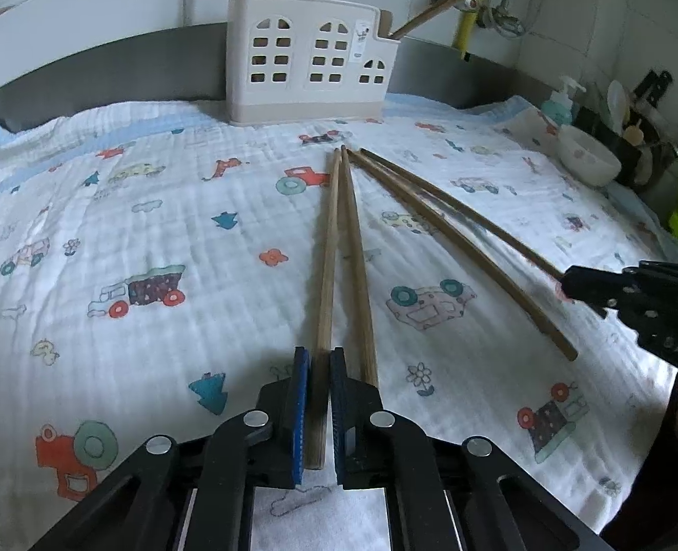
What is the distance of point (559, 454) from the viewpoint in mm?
105

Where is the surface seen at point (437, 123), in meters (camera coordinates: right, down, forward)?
(0.139, -0.211, 0.390)

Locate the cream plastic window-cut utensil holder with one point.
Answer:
(305, 61)

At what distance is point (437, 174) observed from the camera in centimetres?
26.8

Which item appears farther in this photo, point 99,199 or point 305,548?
point 99,199

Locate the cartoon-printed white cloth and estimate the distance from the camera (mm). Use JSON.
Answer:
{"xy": [113, 233], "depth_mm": 161}

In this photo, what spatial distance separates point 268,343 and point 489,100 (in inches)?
25.82

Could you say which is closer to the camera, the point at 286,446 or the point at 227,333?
the point at 286,446

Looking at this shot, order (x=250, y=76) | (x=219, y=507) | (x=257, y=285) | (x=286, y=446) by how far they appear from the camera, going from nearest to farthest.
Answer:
(x=219, y=507) → (x=286, y=446) → (x=257, y=285) → (x=250, y=76)

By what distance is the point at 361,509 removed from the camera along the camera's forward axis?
8.9 centimetres

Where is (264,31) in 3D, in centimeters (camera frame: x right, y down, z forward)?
(-6.5, -22.8, 22.3)

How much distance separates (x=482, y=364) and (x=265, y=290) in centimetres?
11.2

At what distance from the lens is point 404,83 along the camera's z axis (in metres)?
0.432

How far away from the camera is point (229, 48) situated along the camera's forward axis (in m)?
0.241

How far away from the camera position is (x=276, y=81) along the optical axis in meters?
0.270

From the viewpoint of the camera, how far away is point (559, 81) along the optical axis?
1.435 ft

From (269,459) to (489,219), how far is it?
0.232m

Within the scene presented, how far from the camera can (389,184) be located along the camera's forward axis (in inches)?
9.17

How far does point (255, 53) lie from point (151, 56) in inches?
5.63
